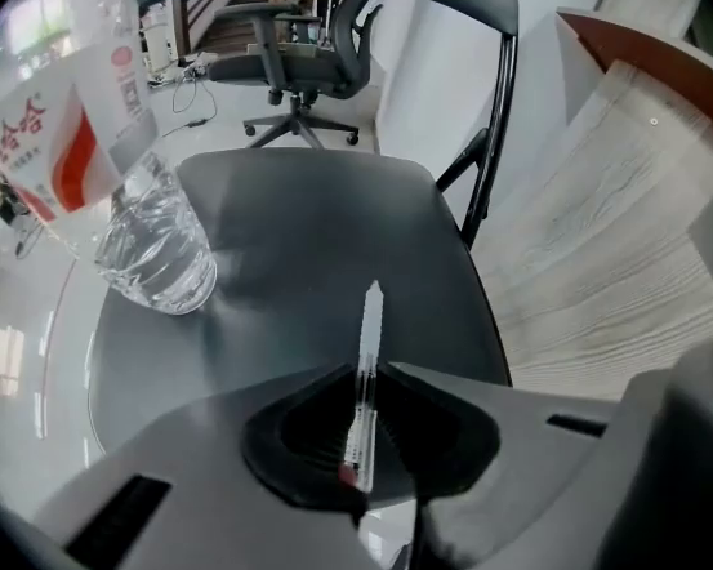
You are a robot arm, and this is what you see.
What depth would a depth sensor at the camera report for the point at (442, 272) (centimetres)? Roughly 17.5 centimeters from the viewpoint.
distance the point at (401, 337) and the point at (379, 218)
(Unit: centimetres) About 12.0 centimeters.
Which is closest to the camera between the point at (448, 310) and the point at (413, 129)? the point at (448, 310)
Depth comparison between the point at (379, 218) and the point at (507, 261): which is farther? The point at (507, 261) sits farther back.
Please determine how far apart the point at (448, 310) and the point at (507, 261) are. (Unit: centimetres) Roughly 23.9 centimeters in a straight line.
